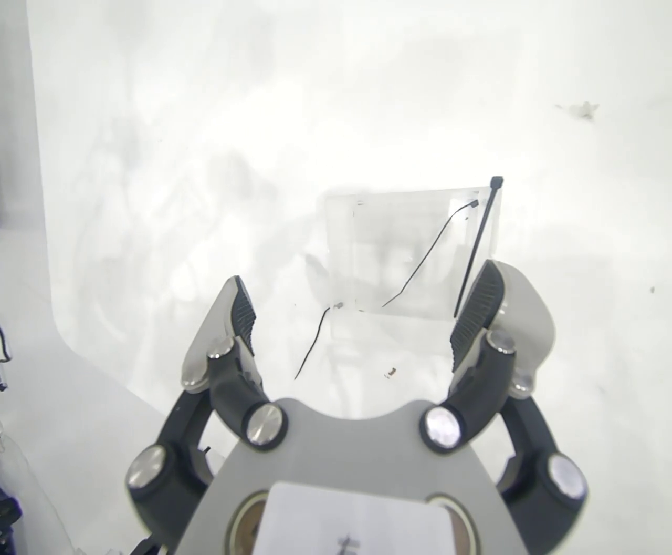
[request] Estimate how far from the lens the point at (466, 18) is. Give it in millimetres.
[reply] ~140 millimetres
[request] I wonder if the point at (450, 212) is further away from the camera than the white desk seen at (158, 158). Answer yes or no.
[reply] no
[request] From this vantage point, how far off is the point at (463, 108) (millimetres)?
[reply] ~147 millimetres
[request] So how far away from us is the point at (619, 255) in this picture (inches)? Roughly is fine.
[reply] ~5 inches
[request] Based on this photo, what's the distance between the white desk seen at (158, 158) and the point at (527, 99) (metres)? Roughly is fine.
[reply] ~0.30 metres
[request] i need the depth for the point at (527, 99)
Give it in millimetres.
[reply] ~137 millimetres
